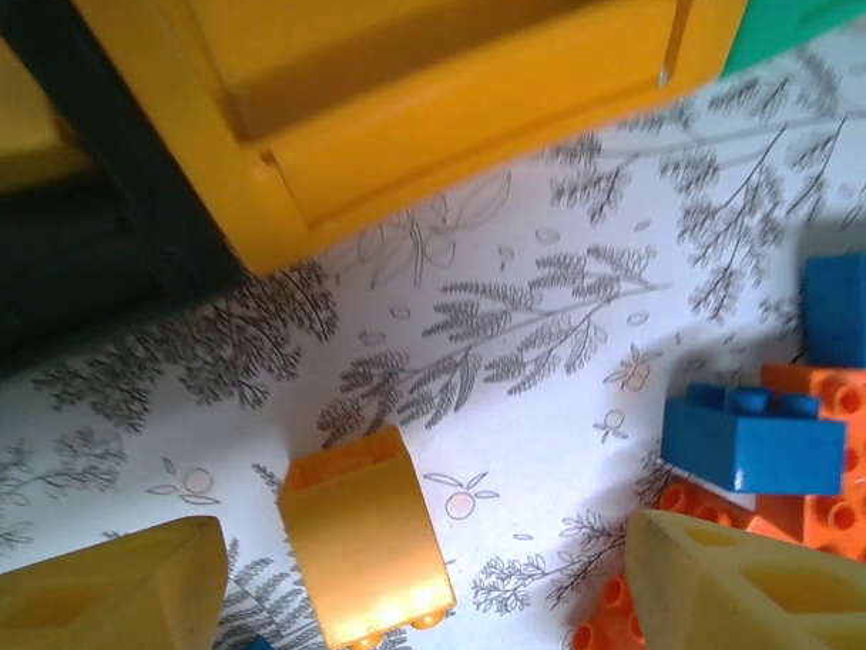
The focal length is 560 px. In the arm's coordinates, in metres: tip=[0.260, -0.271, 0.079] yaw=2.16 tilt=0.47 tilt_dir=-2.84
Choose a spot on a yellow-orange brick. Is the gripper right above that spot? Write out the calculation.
Yellow-orange brick: at (365, 542)
Where the gripper would land: (405, 489)
Offset right in the image: about -0.009 m
Offset up in the image: about -0.012 m
Image right, in the arm's axes = (cos(yaw), sin(yaw)) = (cos(2.16), sin(2.16)) = (-0.556, 0.831)
Image up, in the arm's axes = (-sin(yaw), cos(yaw)) = (-0.831, -0.556)
Move = offset right * image right + offset up * image up = -0.009 * (-0.556, 0.831) + (-0.012) * (-0.831, -0.556) = (0.015, -0.001) m
New position = tip + move = (0.260, -0.271) + (0.015, -0.001) = (0.275, -0.272) m
Length of the move = sqrt(0.015^2 + (-0.001)^2) = 0.015 m
Lined up (within 0.02 m)? 0.015 < 0.02, so yes
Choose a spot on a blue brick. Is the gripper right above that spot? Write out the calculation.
Blue brick: at (752, 438)
Where the gripper would land: (405, 489)
Offset right in the image: about 0.087 m
Offset up in the image: about 0.008 m
Image right, in the arm's axes = (cos(yaw), sin(yaw)) = (cos(2.16), sin(2.16)) = (-0.556, 0.831)
Image up, in the arm's axes = (-sin(yaw), cos(yaw)) = (-0.831, -0.556)
Move = offset right * image right + offset up * image up = 0.087 * (-0.556, 0.831) + 0.008 * (-0.831, -0.556) = (-0.055, 0.068) m
New position = tip + move = (0.260, -0.271) + (-0.055, 0.068) = (0.205, -0.203) m
Length of the move = sqrt((-0.055)^2 + 0.068^2) = 0.087 m
Lined up (within 0.02 m)? 0.087 >= 0.02, so no
